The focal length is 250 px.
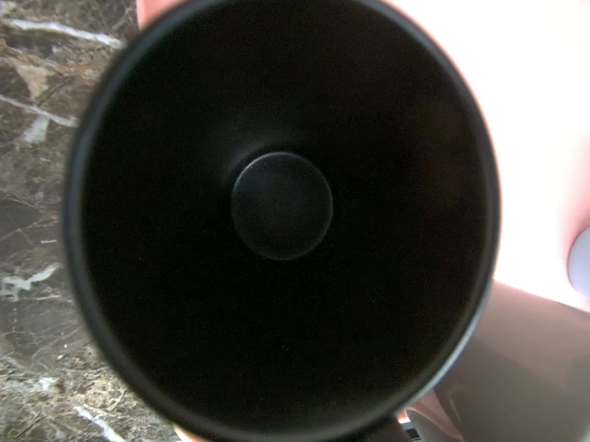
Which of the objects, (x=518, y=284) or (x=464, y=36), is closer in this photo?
(x=464, y=36)

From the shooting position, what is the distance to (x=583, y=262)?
16.8 cm

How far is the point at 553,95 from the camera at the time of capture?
16.5 centimetres

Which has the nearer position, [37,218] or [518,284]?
[37,218]

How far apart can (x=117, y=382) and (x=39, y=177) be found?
0.376ft

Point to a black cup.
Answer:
(281, 206)

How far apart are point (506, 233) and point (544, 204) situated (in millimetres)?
38

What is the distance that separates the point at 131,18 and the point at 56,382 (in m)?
0.189

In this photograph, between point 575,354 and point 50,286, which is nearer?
point 575,354

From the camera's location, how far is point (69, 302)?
146 millimetres

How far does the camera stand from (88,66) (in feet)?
0.439

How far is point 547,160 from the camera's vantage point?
0.170m

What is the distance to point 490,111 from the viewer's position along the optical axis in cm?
16.0

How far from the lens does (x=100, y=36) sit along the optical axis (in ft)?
0.436

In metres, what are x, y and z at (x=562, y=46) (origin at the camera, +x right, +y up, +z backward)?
(0.190, 0.116, -0.161)

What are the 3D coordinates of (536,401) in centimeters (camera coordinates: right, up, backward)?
(6.5, -4.5, -6.1)

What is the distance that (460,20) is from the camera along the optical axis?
0.151m

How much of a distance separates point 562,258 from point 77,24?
343 millimetres
